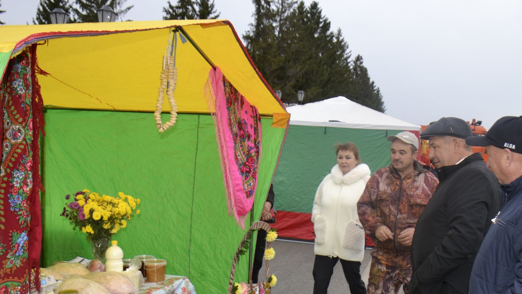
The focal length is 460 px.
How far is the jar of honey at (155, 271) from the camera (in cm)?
321.1
